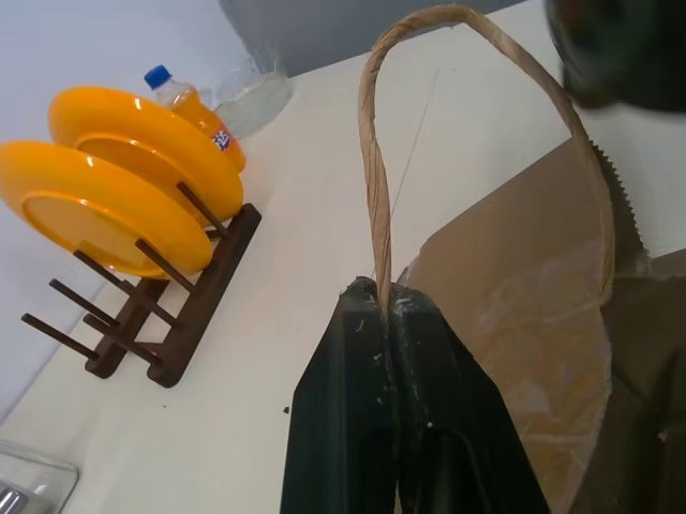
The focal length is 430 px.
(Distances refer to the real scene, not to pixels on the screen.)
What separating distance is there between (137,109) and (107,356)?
234 millimetres

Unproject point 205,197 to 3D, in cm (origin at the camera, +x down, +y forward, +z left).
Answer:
(-6.2, 43.1, 14.0)

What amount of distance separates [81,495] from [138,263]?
0.207 meters

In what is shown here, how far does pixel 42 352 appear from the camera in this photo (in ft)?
1.656

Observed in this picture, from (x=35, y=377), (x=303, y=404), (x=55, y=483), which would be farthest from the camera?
(x=35, y=377)

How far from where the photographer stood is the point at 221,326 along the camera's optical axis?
0.386 metres

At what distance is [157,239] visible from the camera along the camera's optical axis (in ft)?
1.199

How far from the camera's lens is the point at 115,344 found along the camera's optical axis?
1.371 ft

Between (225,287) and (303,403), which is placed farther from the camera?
(225,287)

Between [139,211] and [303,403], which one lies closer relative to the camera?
[303,403]

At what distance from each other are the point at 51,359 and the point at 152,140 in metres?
0.298

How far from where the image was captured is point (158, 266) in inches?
16.50

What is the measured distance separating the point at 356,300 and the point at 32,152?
0.345 m

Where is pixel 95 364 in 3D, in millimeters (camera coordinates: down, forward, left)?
(102, 407, 238)

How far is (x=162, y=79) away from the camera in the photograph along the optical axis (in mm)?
533

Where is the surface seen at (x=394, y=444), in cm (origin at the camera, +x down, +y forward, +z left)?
(2.7, 6.1, -0.7)

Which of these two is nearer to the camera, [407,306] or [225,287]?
[407,306]

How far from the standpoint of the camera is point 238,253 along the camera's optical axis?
0.433m

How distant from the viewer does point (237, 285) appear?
16.21 inches

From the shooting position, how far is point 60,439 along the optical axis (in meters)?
0.388

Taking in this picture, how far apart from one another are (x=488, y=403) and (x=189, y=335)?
357 millimetres

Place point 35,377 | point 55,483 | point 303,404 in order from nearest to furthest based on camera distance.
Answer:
point 303,404 < point 55,483 < point 35,377

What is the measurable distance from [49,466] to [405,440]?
417 mm
